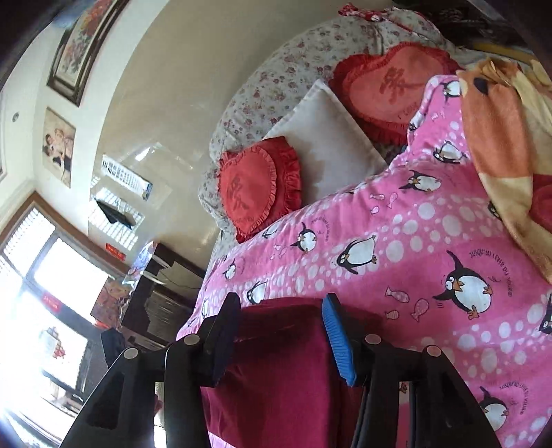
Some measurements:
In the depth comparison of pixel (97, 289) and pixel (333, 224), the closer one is pixel (333, 224).
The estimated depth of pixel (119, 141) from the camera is 1030mm.
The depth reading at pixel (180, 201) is 1386mm.
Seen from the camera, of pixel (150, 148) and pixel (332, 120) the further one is pixel (150, 148).
